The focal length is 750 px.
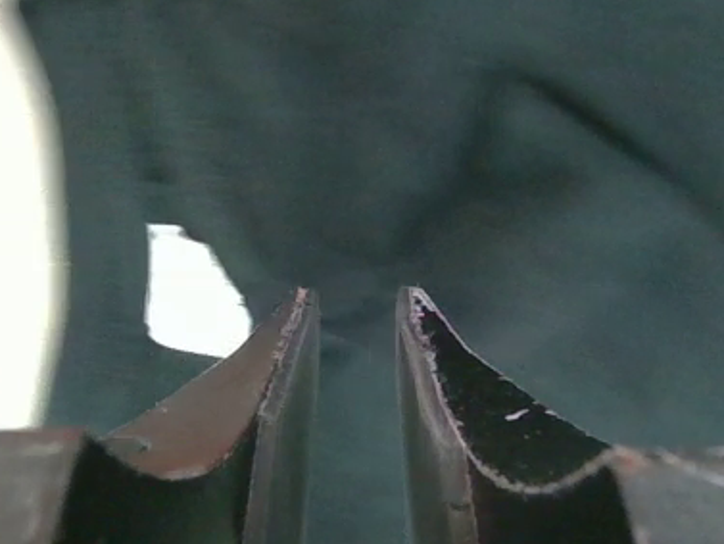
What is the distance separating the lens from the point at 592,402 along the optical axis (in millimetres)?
189

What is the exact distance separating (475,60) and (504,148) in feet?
0.069

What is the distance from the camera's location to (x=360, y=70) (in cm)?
16.9

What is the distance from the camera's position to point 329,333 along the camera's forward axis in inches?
7.59

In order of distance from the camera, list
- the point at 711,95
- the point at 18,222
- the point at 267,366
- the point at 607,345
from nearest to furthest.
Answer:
the point at 267,366, the point at 711,95, the point at 607,345, the point at 18,222

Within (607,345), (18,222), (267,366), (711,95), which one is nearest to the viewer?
(267,366)

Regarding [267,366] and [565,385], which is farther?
[565,385]

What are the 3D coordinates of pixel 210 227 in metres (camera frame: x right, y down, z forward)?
(-0.038, -0.011, 0.185)

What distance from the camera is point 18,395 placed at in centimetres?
22.7

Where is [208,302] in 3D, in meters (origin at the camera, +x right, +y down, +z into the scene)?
(-0.040, 0.008, 0.194)

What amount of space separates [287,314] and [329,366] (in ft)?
0.227

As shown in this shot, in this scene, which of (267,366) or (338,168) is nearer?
(267,366)

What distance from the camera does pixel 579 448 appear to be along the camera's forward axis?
3.08 inches

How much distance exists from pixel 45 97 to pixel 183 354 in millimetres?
76

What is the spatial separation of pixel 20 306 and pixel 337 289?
9.7cm

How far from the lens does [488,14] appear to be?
16.0 cm

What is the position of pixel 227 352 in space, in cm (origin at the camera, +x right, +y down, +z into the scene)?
(-3.6, 2.1, 20.1)

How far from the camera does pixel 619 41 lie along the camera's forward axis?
15.8 centimetres

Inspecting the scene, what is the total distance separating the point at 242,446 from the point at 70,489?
0.044 meters

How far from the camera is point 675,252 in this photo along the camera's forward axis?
0.573ft

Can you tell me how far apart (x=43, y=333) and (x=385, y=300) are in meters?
0.104

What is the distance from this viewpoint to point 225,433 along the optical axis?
0.266ft
